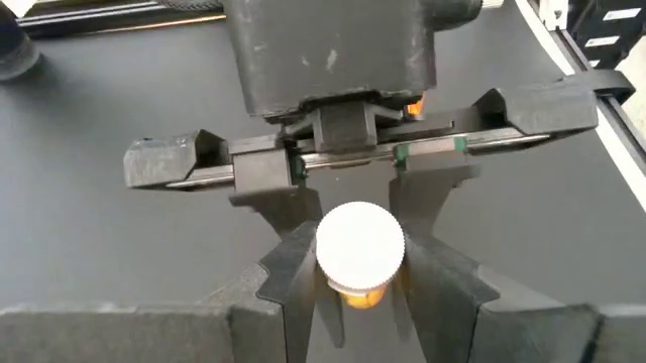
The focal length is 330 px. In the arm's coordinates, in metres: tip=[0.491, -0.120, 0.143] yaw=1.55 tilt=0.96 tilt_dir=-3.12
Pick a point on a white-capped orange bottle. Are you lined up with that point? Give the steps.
White-capped orange bottle: at (360, 247)
Where the gripper would land, going straight down: (356, 242)
Offset right in the picture ≈ 0.001 m
Offset up in the picture ≈ -0.008 m
Picture right, in the arm's axes = (cos(yaw), sin(yaw)) = (cos(1.55), sin(1.55)) = (0.021, 1.000)
Picture up, in the arm's axes = (-sin(yaw), cos(yaw)) = (-1.000, 0.021)
Move = offset right × picture right + offset up × picture up = 0.001 × (0.021, 1.000) + (-0.008) × (-1.000, 0.021) = (0.008, 0.001) m
New position = tip + move = (0.491, -0.120) + (0.008, 0.001) = (0.499, -0.119) m
Distance to move = √(0.008² + 0.001²) = 0.008 m
Lined up (within 0.02 m)? 0.008 < 0.02, so yes
